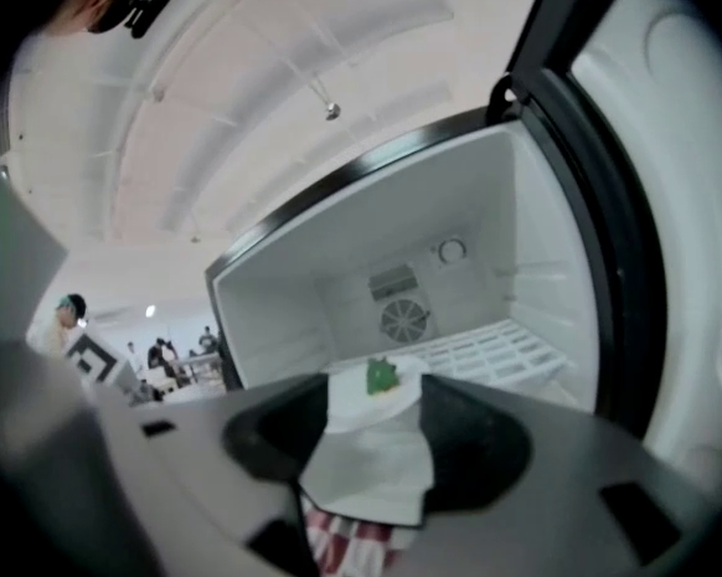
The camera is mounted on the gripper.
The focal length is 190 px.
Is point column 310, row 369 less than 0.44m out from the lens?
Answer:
Yep.
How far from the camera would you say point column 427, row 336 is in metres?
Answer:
0.317m.
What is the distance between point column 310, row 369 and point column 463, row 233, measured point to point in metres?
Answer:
0.362m.
